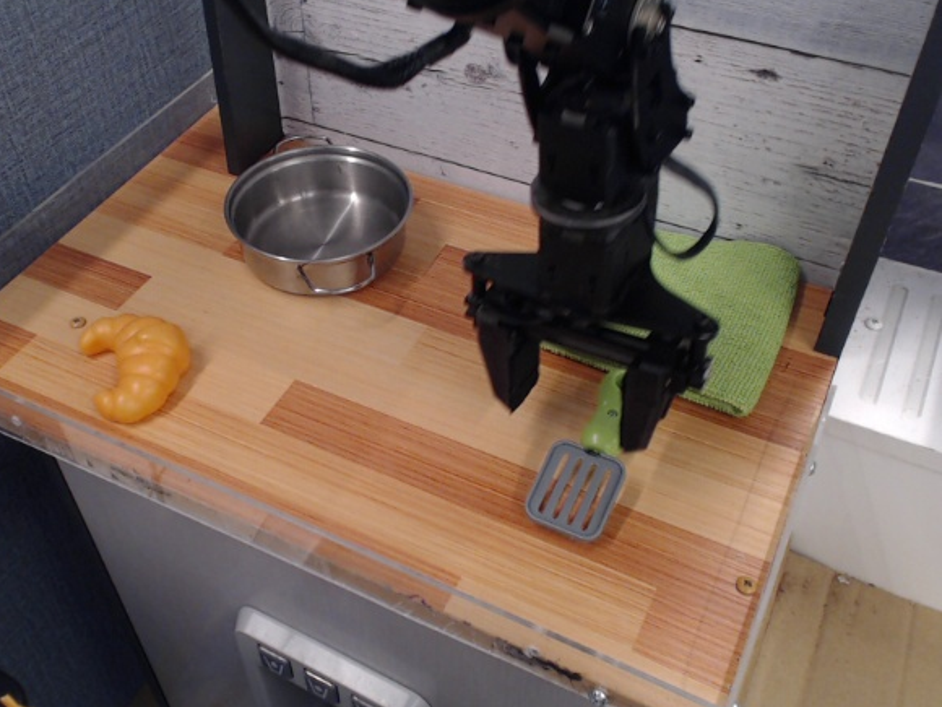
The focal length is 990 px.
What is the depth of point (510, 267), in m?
0.390
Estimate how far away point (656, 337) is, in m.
0.368
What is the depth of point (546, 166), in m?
0.336
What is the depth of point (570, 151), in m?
0.326
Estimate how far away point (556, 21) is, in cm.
26.0
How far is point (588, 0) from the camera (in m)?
0.265
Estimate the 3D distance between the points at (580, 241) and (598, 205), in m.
0.018
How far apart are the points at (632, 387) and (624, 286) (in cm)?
3.8
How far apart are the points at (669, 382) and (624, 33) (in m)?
0.139
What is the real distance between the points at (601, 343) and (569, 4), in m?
0.149
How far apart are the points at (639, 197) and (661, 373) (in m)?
0.066
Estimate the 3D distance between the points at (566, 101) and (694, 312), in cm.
9.3
